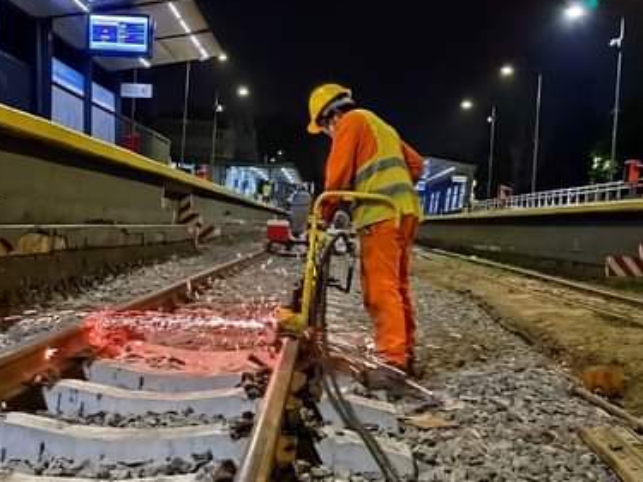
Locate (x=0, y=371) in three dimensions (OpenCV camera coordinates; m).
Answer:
(-1.49, 0.60, 3.63)

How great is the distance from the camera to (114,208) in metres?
13.4

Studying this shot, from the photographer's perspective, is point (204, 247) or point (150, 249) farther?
point (204, 247)

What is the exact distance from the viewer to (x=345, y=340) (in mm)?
6675

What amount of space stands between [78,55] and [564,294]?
65.6 feet

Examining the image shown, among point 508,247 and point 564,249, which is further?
point 508,247

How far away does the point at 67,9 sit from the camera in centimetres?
2271

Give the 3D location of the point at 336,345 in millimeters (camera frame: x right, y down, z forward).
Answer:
(110, 796, 6182)

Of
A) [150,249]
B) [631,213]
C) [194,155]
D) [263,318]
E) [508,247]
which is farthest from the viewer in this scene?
[194,155]

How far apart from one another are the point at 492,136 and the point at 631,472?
60.3 m

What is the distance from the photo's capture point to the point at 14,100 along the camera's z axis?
20.8 metres

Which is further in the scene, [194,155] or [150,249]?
[194,155]

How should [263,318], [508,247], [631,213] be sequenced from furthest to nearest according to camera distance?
[508,247], [631,213], [263,318]

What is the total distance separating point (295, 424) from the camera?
3454 millimetres

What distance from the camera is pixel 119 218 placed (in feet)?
44.9

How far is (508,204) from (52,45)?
2792cm

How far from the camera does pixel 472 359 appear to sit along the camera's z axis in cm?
677

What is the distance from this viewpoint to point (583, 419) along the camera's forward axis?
5035 millimetres

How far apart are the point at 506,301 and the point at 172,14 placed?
56.6 feet

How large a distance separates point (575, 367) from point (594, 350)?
0.51m

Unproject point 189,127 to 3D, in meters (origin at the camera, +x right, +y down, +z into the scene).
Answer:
(-12.69, -10.85, 76.39)

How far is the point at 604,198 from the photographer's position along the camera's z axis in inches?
1111

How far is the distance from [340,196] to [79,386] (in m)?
2.24
